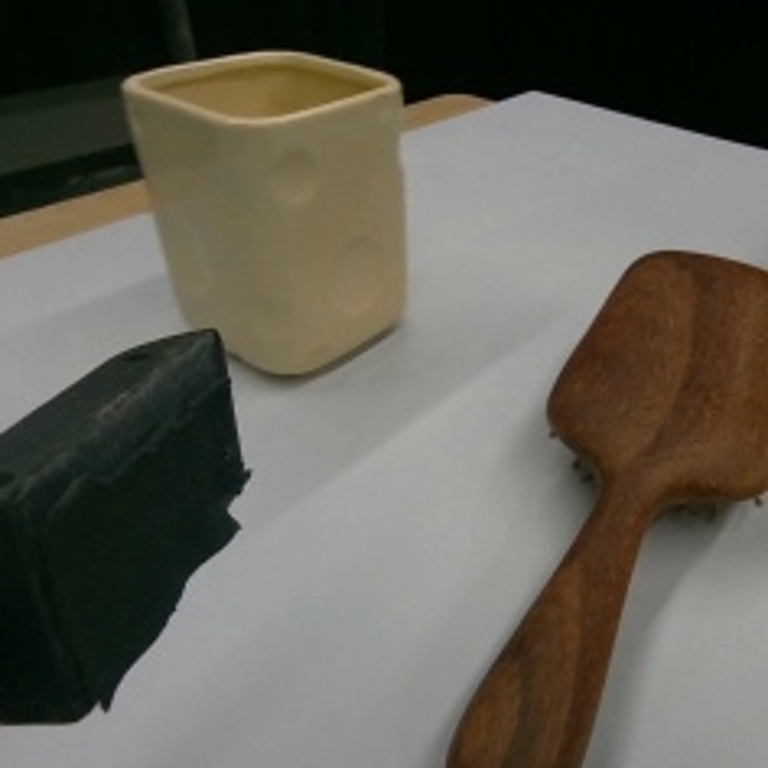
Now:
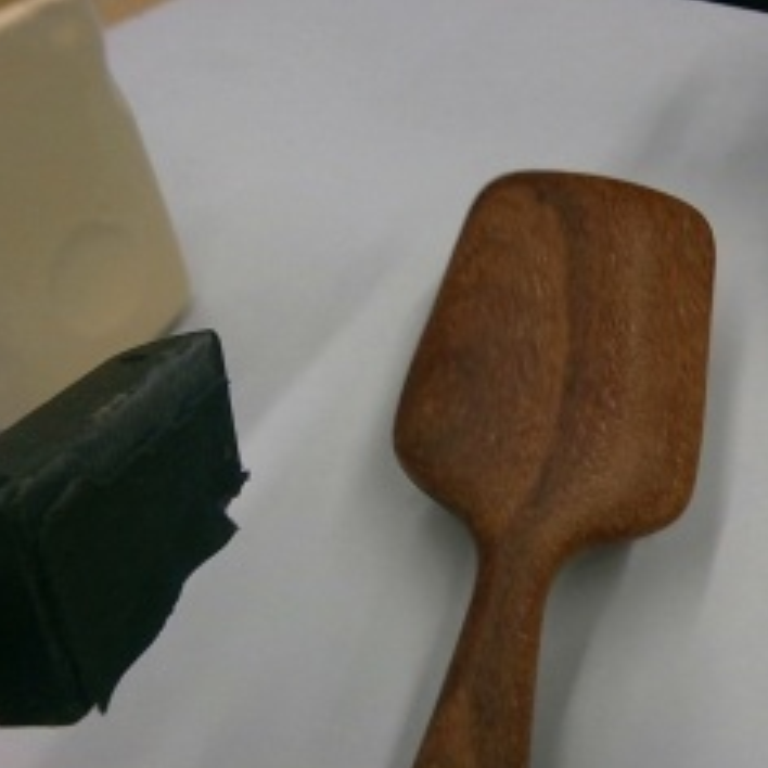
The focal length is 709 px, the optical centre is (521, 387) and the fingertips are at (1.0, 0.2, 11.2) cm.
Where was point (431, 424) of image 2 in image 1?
[577, 396]
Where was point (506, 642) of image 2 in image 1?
[614, 539]
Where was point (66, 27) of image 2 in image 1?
[388, 109]
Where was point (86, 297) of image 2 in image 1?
[347, 286]
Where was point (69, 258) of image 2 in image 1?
[347, 256]
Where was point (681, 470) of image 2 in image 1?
[767, 457]
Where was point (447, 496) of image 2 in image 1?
[583, 442]
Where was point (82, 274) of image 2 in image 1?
[350, 270]
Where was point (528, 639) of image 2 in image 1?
[631, 542]
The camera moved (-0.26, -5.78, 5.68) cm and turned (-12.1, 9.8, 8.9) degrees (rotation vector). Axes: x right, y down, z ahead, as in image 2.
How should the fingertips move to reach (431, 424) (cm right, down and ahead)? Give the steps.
Match in image 1: (577, 396)
Lens distortion: small
Without the rotation = (577, 396) rotated by (12.1, -9.8, -8.9) degrees = (444, 245)
Shift in y = 245 − 424 = -179 px
Pixels from centre = 245 − 387 = -142 px
Depth = (focal length × move down − pixels from centre × move ahead) / shift = (709 × (-5.78) − (-142) × 5.68) / (-179) = (-4098.02 − (-806.56)) / (-179) = -3291.46 / (-179) = 18.4 cm
Right of the camera = (x − centre x) × depth / focal length = (431 − 521) × 18.4 / 709 = -2.3 cm
Down from the camera = (y − centre y) × depth / focal length = (424 − 387) × 18.4 / 709 = 1.0 cm
Offset = (right, down, depth) − fingertips = (-2.3, 1.0, 18.4) − (1.0, 0.2, 11.2) = (-3.3, 0.8, 7.2) cm
Would closing now pinch that exact spot? no
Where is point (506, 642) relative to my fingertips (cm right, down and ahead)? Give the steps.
Match in image 1: (614, 539)
Lens distortion: small
Without the rotation = (614, 539) rotated by (12.1, -9.8, -8.9) degrees = (502, 380)
Shift in y = 380 − 642 = -262 px
Pixels from centre = 380 − 387 = -7 px
Depth = (focal length × move down − pixels from centre × move ahead) / shift = (709 × (-5.78) − (-7) × 5.68) / (-262) = (-4098.02 − (-39.76)) / (-262) = -4058.26 / (-262) = 15.5 cm
Right of the camera = (x − centre x) × depth / focal length = (506 − 521) × 15.5 / 709 = -0.3 cm
Down from the camera = (y − centre y) × depth / focal length = (642 − 387) × 15.5 / 709 = 5.6 cm
Offset = (right, down, depth) − fingertips = (-0.3, 5.6, 15.5) − (1.0, 0.2, 11.2) = (-1.3, 5.4, 4.3) cm
Would closing now pinch that exact spot? no
